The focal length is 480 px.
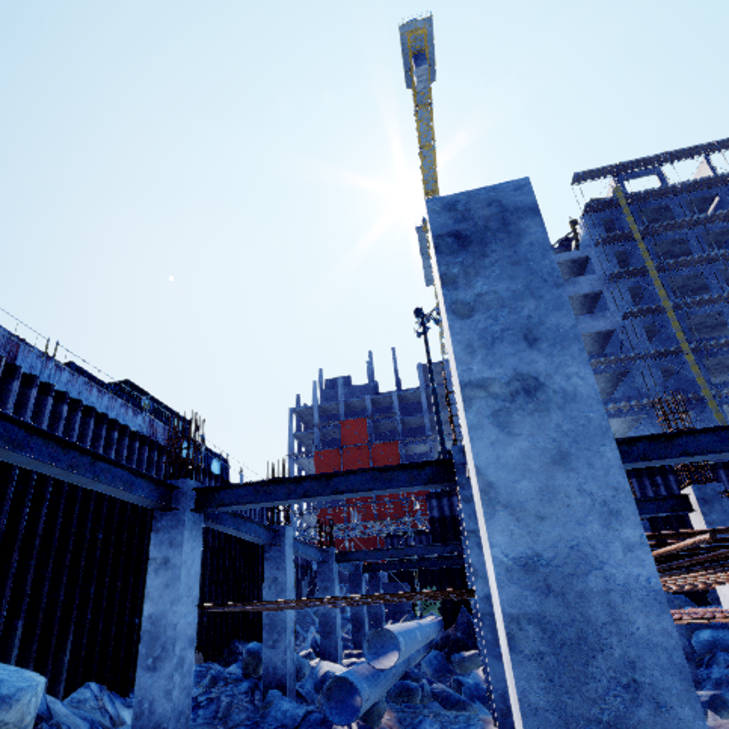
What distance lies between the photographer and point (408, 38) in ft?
167

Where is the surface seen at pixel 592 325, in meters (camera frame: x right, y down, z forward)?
(19.58, -3.26, 43.92)

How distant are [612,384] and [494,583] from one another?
48.0 m

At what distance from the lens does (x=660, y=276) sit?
147 feet

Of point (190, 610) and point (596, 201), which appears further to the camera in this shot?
point (596, 201)

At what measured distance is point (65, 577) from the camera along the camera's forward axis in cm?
1050

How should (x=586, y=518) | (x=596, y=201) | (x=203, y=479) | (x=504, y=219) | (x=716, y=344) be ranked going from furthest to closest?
(x=596, y=201) > (x=716, y=344) > (x=203, y=479) > (x=504, y=219) > (x=586, y=518)

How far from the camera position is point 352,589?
20571 mm

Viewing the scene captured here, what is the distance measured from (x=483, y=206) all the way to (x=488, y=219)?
108 millimetres

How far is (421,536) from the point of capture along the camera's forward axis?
114 feet

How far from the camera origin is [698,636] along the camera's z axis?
16.5 meters

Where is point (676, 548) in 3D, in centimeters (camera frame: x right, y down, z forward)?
(159, 95, 258)

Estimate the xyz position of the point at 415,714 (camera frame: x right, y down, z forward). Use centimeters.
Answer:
(111, 782, 1057)

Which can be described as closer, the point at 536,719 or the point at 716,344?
the point at 536,719

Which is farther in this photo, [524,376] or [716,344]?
[716,344]

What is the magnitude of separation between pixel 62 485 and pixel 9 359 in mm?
4535

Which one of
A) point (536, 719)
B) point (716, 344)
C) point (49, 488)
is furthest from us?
point (716, 344)

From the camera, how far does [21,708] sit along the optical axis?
16.2 ft

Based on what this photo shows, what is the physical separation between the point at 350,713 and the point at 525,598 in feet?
26.5

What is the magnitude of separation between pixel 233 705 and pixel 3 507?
6495mm

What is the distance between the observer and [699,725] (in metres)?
1.72

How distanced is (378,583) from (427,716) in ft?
49.9

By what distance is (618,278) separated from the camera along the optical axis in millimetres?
44997
